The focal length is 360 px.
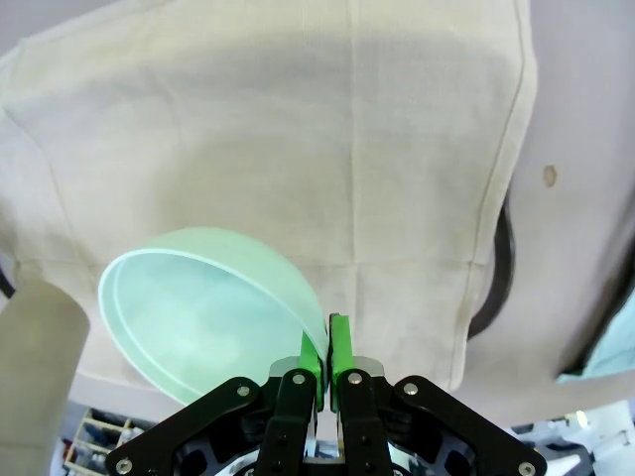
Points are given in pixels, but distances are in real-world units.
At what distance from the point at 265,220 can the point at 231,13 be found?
0.405 ft

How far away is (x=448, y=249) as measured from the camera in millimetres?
221

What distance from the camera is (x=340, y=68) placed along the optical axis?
0.161 meters

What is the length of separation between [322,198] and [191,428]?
0.151m

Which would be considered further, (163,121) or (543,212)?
(543,212)

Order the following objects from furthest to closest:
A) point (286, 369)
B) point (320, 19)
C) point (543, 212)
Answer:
point (543, 212) > point (320, 19) > point (286, 369)

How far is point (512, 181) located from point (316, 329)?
15.7 centimetres

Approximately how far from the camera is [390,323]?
0.265 metres

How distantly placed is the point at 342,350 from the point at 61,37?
0.239 m

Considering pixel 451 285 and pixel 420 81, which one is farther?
pixel 451 285

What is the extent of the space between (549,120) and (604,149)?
5.2 centimetres

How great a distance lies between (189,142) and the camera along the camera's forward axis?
7.52 inches

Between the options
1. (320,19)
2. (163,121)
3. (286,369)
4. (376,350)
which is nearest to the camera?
(286,369)

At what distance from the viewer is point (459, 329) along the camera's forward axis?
9.74 inches

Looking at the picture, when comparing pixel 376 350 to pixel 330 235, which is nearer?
pixel 330 235

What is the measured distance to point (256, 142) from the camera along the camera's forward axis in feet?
0.628

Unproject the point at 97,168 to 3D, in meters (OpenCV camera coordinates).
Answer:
(-0.145, -0.051, 0.202)

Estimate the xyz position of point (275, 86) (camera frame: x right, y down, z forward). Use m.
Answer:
(-0.022, -0.080, 0.170)

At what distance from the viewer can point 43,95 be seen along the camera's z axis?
16.5cm

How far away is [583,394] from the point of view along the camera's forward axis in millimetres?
350

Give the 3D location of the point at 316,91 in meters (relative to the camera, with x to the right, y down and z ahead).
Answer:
(-0.002, -0.077, 0.171)

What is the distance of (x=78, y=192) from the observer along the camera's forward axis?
0.704 ft

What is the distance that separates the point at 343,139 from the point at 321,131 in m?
0.012
